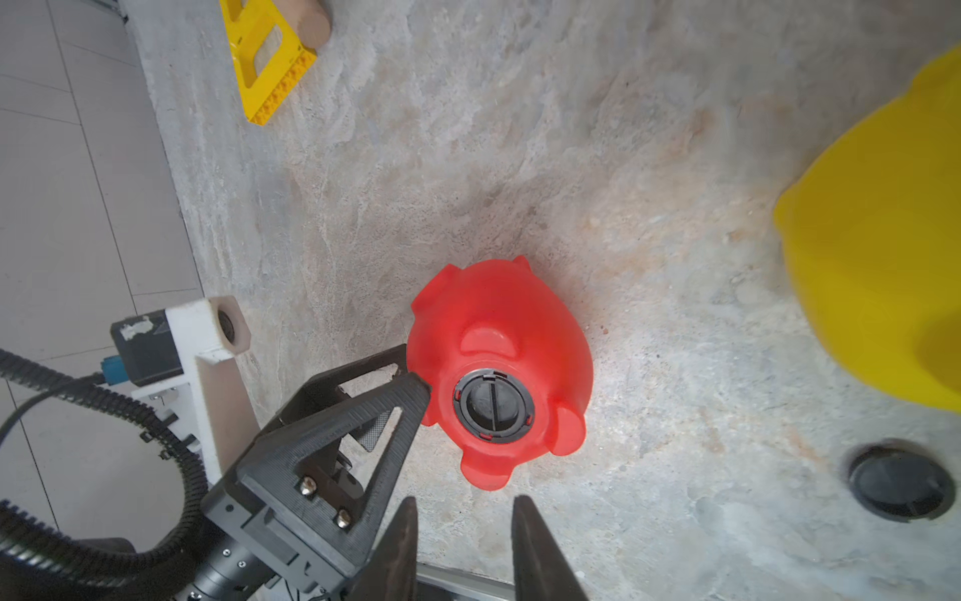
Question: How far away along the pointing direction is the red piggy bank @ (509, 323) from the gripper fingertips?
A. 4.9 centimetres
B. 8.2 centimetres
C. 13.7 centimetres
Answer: B

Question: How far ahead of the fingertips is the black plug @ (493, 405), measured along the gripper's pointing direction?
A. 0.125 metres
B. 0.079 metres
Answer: B

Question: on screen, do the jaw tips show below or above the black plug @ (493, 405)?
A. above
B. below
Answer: B

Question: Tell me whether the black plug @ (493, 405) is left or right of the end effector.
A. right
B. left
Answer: A

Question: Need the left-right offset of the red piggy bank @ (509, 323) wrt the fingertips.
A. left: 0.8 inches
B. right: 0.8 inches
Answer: B

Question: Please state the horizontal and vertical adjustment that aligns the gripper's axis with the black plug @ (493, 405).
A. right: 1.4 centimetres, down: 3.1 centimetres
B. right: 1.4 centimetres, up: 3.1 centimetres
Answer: A

